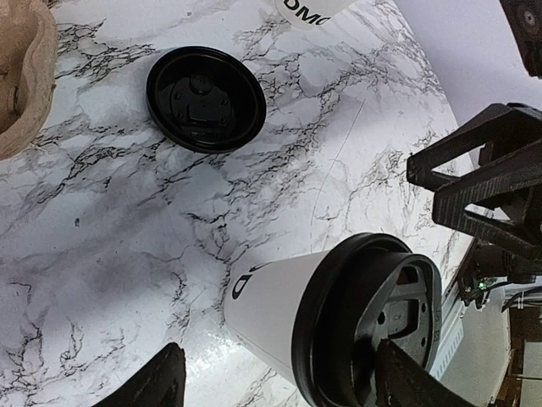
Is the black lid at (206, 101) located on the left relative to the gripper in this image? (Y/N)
Y
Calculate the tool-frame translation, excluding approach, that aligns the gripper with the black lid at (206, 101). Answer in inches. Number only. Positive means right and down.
-2, -3
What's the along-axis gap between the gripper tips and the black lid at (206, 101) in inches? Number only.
6
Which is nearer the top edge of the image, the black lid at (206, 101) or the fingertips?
the black lid at (206, 101)
